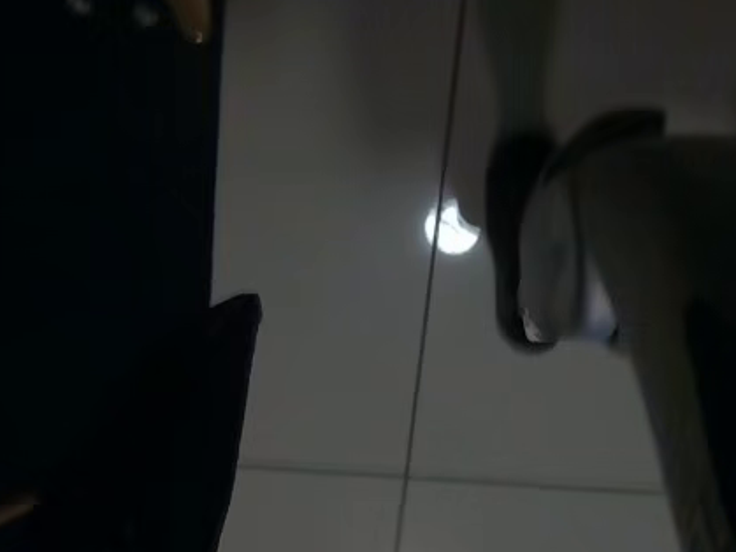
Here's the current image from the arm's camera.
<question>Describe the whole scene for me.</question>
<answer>This is a dim view of a floor made of large pale tiles with dark joint lines, with a bright spot of light on it. A very dark shape fills the left side, and a blurry grey and black object is on the right. Little detail can be made out in the dark areas.</answer>
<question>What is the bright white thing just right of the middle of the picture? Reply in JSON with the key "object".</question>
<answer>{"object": "spot of light on the floor"}</answer>
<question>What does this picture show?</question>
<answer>It shows a dimly lit tiled floor with a bright patch of light on it, between a dark shape and a blurry grey and black object.</answer>
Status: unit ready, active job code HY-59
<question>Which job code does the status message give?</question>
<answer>The active job code is HY-59.</answer>
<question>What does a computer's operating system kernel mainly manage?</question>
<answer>Hardware resources and running programs</answer>
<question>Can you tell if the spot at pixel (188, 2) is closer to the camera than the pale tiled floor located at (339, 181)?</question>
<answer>Yes</answer>
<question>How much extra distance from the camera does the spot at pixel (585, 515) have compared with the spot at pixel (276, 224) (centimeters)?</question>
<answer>Approx. 9.6 cm</answer>
